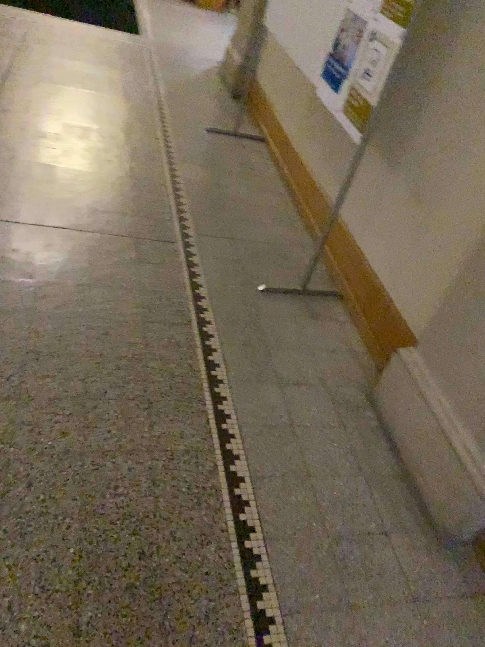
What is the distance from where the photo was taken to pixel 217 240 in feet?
8.88

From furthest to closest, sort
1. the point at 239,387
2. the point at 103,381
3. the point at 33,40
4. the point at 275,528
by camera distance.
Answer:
the point at 33,40, the point at 239,387, the point at 103,381, the point at 275,528

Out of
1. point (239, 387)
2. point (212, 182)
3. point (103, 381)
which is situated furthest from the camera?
point (212, 182)

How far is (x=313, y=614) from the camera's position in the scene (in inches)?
54.6

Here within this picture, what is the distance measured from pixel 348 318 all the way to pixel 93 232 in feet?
4.09

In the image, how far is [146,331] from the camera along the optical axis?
206 cm

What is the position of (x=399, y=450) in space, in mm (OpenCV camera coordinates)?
(554, 469, 1882)

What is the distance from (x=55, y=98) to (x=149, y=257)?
184 centimetres

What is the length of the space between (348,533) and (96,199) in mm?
1973

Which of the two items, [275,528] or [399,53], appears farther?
[399,53]

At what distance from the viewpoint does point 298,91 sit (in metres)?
3.33

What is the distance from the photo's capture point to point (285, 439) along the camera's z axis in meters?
1.81

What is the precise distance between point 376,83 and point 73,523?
181cm

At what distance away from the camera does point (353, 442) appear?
188 cm

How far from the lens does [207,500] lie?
1565 mm

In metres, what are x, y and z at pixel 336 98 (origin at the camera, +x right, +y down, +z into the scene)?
(0.40, -0.92, 2.25)

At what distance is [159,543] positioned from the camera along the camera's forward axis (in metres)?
1.42

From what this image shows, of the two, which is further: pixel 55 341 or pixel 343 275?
pixel 343 275

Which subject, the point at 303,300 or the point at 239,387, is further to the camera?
the point at 303,300

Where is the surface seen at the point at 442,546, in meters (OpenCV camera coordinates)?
(0.62, 0.71, 1.64)

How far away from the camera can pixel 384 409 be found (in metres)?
2.00

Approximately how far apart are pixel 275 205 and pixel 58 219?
129 centimetres

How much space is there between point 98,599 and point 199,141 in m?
3.02
